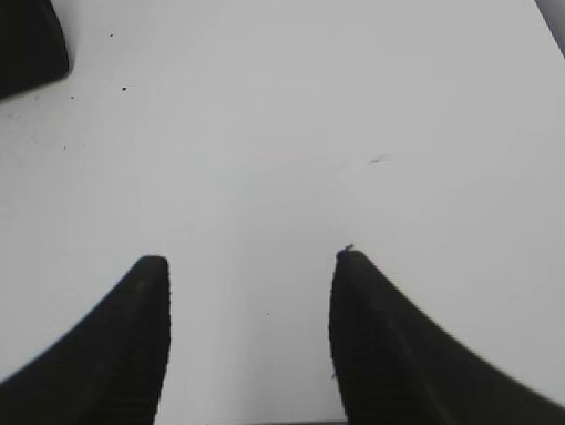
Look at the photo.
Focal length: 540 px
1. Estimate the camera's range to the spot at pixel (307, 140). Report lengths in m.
It's roughly 0.358m from the lens.
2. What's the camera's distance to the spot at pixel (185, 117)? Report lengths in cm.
The depth is 37.9cm.
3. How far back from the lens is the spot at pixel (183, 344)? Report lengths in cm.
The camera is 30.5cm from the spot at pixel (183, 344).
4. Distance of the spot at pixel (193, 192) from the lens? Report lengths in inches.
It's 13.8in away.
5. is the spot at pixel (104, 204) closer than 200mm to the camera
No.
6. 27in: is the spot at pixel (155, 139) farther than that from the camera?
No.
